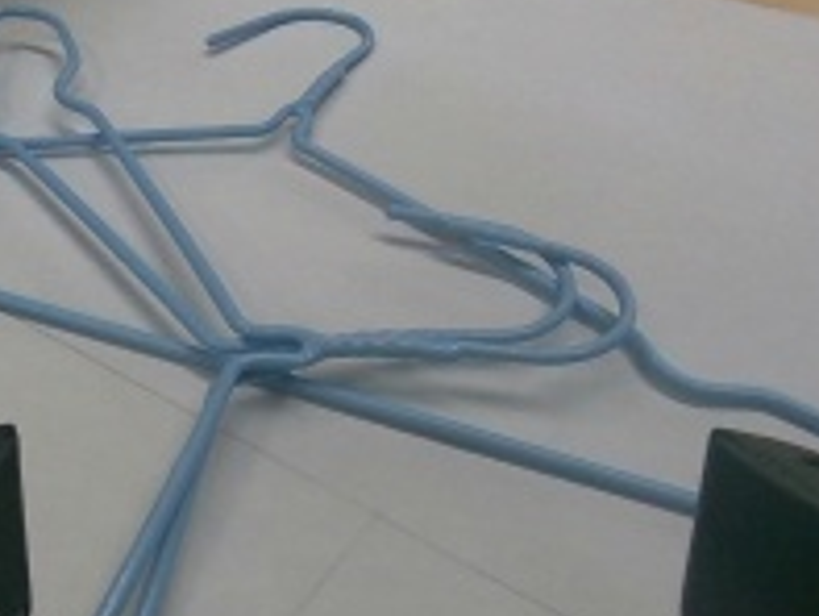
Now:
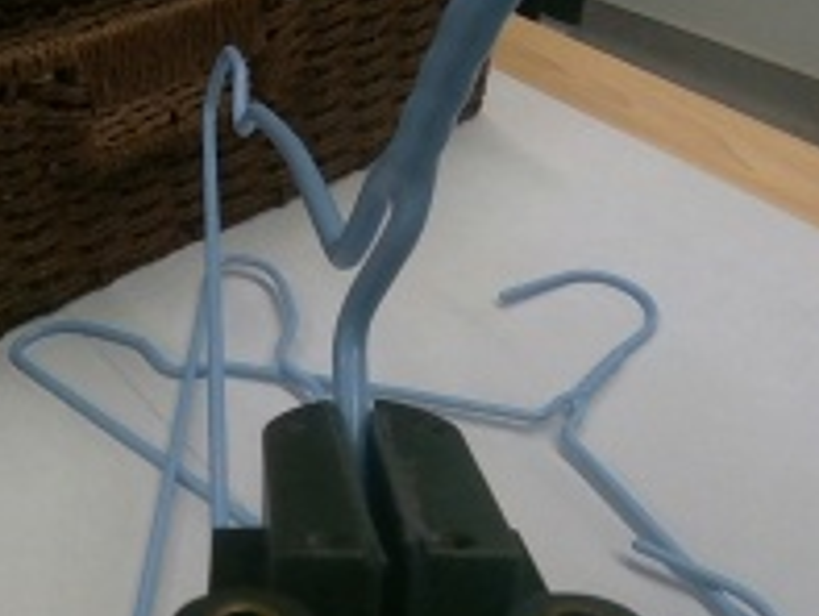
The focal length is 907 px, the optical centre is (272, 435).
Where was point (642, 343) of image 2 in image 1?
[361, 59]
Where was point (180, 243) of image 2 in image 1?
out of view
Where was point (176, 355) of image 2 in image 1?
out of view
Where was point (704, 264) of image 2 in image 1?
out of view
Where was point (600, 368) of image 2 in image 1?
[322, 82]
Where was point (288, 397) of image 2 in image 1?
out of view
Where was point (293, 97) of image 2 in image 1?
out of view
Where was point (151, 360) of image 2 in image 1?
out of view
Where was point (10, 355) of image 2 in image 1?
out of view
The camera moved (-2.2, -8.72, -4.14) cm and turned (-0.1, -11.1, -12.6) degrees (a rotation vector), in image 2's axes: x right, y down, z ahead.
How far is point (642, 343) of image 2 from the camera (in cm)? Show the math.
In image 1: (361, 59)
Lens distortion: small
Corrected for the turn = (361, 59) rotated by (0.1, 11.1, 12.6) degrees = (629, 89)
Parallax in y = 89 - 343 = -254 px
Pixels from centre = 89 - 435 = -346 px
Depth = (focal length * move down - pixels from centre * move ahead) / parallax = (907 * (-8.72) - (-346) * (-4.14)) / (-254) = (-7909.04 - 1432.44) / (-254) = -9341.48 / (-254) = 36.8 cm
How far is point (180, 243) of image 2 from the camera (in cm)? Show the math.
In image 1: out of view, so can't triangulate
Estimated depth: about 41.5 cm
